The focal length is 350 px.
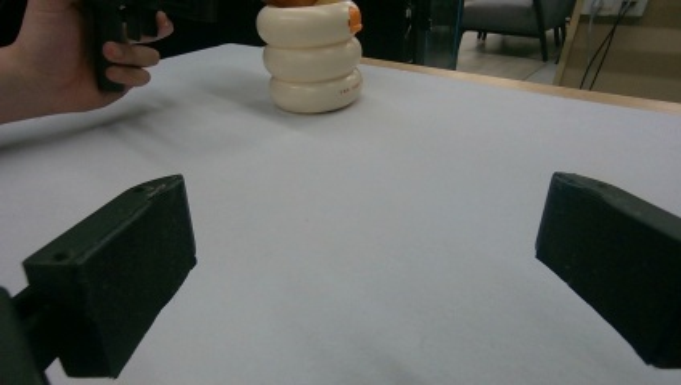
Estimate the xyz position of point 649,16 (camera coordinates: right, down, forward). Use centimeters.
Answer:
(98.3, -55.7, 110.4)

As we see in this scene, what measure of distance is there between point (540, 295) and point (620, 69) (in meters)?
1.430

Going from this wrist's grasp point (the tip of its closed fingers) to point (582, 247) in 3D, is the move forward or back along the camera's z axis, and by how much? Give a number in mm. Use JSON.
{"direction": "back", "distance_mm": 33}

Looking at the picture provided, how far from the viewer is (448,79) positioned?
43.3 cm

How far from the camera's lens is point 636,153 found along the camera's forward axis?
260 millimetres

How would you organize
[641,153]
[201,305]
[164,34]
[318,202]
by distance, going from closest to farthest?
[201,305], [318,202], [641,153], [164,34]

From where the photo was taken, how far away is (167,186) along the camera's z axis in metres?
0.078

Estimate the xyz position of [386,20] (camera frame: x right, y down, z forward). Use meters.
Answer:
(0.199, -0.742, 1.496)

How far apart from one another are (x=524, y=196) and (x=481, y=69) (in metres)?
2.942

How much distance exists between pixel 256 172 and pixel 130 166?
4.46 inches

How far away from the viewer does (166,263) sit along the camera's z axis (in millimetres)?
77

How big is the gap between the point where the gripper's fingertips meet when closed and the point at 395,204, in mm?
119

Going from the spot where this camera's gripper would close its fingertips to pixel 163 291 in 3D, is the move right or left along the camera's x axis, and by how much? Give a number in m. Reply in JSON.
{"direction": "left", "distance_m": 0.047}

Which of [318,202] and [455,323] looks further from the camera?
[318,202]

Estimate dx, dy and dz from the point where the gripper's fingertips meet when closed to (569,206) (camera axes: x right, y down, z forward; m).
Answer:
(0.045, -0.003, -0.030)

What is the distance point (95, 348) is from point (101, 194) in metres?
0.244

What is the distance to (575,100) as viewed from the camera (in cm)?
35.3

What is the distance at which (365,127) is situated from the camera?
329 millimetres

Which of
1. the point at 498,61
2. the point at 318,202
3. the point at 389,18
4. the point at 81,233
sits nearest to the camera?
the point at 81,233

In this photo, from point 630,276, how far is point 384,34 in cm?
162.9

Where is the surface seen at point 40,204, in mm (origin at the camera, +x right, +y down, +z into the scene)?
(-219, 9, 253)

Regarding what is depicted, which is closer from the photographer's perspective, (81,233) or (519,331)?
(81,233)

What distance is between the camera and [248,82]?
47.3 cm

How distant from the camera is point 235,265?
7.57 inches

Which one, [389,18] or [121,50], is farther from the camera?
[389,18]

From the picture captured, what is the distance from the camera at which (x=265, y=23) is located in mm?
326

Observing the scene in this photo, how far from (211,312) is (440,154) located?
200 millimetres
